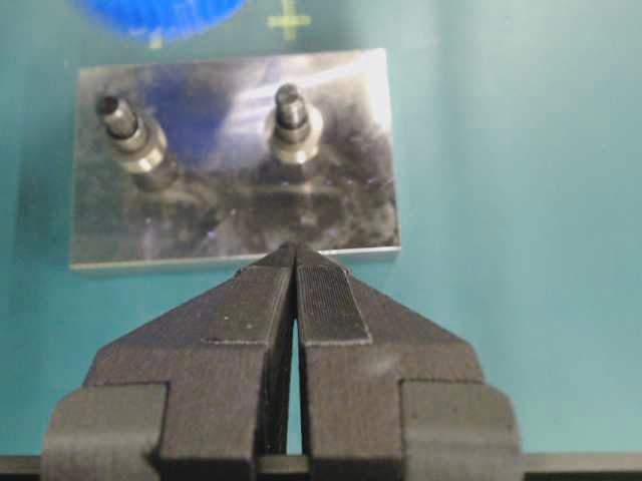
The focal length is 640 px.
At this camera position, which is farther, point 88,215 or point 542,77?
point 542,77

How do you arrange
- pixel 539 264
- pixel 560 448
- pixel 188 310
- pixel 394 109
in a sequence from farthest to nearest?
pixel 394 109, pixel 539 264, pixel 560 448, pixel 188 310

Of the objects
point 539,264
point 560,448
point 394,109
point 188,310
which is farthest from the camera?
point 394,109

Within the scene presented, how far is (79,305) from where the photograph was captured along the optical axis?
0.312 metres

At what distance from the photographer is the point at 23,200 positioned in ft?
1.072

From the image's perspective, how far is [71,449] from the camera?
0.071 meters

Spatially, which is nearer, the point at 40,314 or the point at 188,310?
the point at 188,310

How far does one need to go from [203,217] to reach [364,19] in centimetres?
14.4

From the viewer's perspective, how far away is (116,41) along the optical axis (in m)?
0.348

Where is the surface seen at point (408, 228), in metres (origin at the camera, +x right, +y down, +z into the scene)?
(0.049, -0.004, 0.314)

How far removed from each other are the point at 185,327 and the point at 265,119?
0.684ft

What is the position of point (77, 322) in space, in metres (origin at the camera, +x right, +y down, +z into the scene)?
(-0.112, 0.042, 0.309)

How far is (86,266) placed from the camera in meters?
0.291

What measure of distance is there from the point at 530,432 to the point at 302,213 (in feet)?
0.469

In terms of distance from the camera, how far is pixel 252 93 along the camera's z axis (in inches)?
12.18

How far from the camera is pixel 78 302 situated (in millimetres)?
312

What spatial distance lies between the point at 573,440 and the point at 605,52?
19.8cm

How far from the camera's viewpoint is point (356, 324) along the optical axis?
0.095 metres

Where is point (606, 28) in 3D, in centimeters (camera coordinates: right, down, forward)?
(15.8, -11.1, 33.8)

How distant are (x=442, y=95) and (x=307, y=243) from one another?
112mm

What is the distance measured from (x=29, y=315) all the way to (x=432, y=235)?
20.1 cm

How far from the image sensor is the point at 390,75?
13.21 inches

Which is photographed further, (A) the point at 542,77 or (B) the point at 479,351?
(A) the point at 542,77
